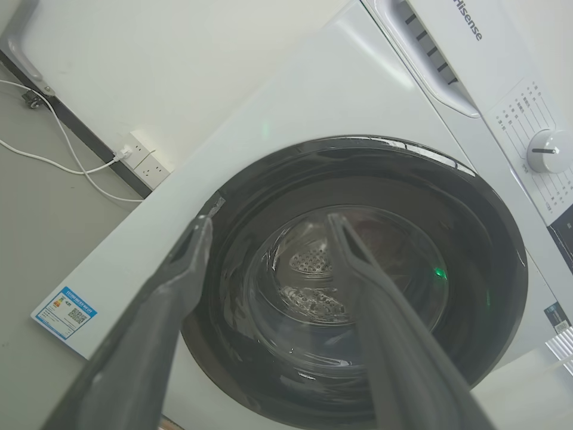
Of the wall socket at pixel 144,161 and point 258,203, which has the smaller depth?
Answer: point 258,203
Looking at this photo, what's the depth of point 292,325? Use inches.
Answer: 20.7 in
Assess if point 19,339 is at a larger distance from the camera than point 25,158. (Y/N)
Answer: N
Find the difference in distance from the camera, point 188,57 versus point 217,341. Use inches.
Answer: 16.3 in
What's the distance to point 315,412 from the camera position? Use inches.
Answer: 19.8 in
how far the wall socket at pixel 144,161 from point 315,412
Use inches.
Answer: 37.0 in
